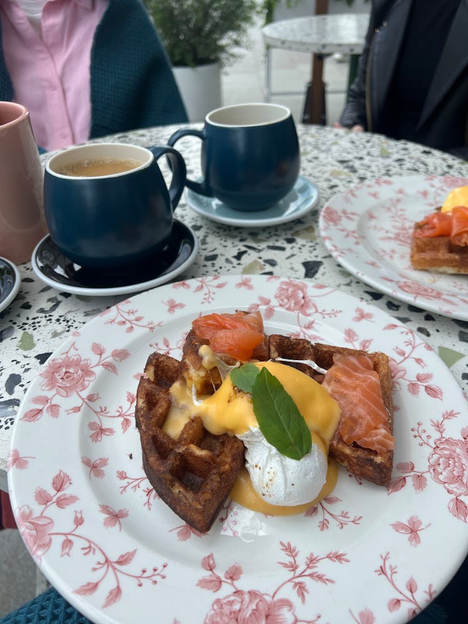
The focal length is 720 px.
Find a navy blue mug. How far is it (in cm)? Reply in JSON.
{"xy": [111, 203], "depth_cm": 53.1}
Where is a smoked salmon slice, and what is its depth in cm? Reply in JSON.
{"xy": [359, 402], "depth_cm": 43.8}
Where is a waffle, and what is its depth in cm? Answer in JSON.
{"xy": [186, 456], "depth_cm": 43.0}
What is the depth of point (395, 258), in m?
0.615
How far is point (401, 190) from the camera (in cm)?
70.8
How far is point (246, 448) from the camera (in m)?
0.431
